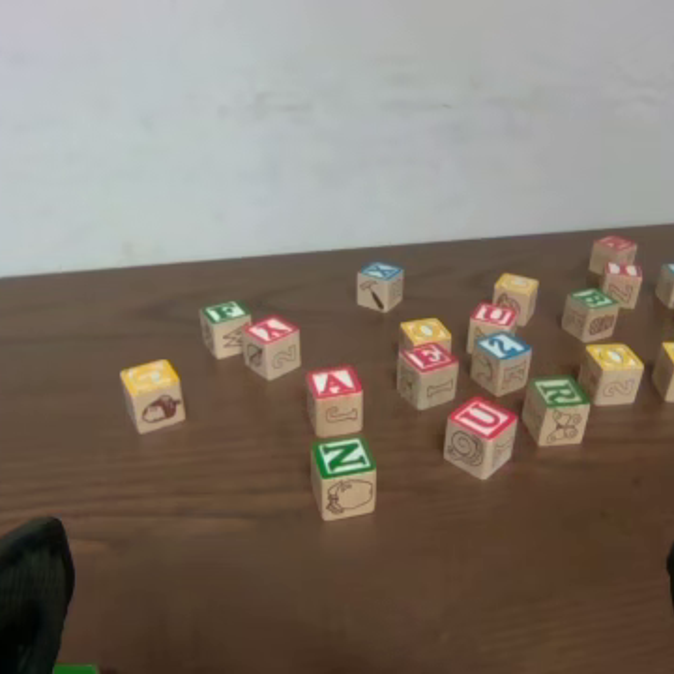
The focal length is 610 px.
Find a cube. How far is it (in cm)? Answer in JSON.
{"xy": [480, 429], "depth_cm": 33.6}
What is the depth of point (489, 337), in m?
0.419
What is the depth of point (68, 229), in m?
0.557
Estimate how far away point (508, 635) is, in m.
0.263
